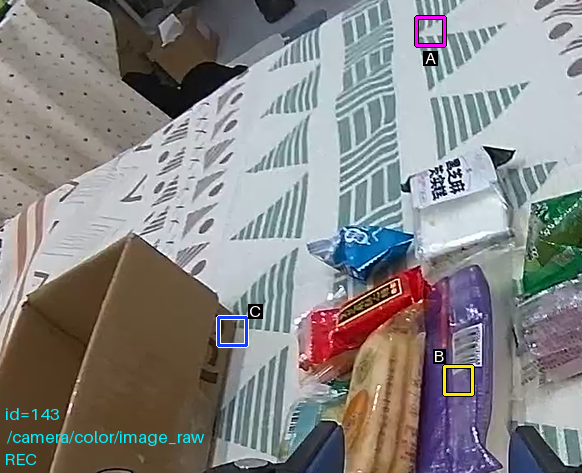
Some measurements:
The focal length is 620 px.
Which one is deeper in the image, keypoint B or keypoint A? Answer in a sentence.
When keypoint A and keypoint B are compared by camera distance, the farther is keypoint A.

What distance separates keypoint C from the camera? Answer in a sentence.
The distance from the camera to keypoint C is 419 mm.

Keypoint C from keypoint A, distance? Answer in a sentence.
Keypoint A lies at a distance from keypoint C of about 286 mm.

